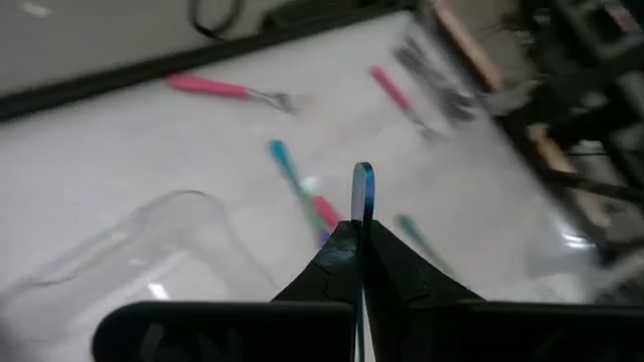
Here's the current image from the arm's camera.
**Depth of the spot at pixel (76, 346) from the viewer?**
Depth: 26.7 centimetres.

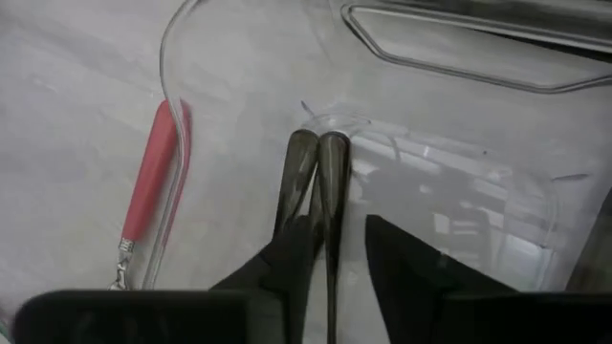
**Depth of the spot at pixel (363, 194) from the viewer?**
Depth: 17.9 centimetres.

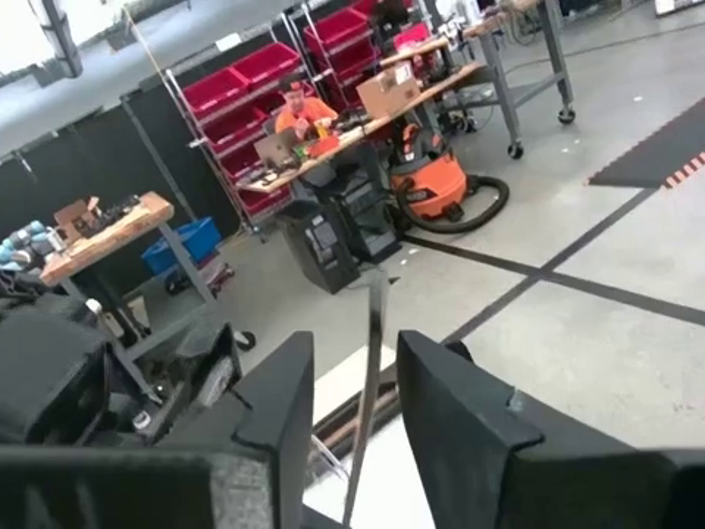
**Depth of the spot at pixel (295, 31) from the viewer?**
Depth: 445.4 centimetres.

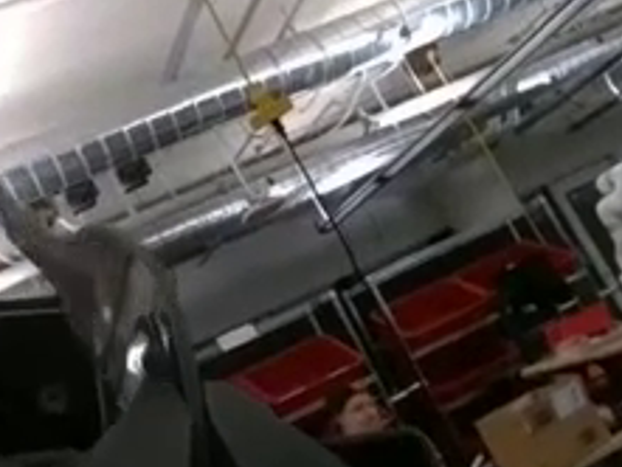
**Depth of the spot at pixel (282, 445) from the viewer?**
Depth: 8.7 centimetres.

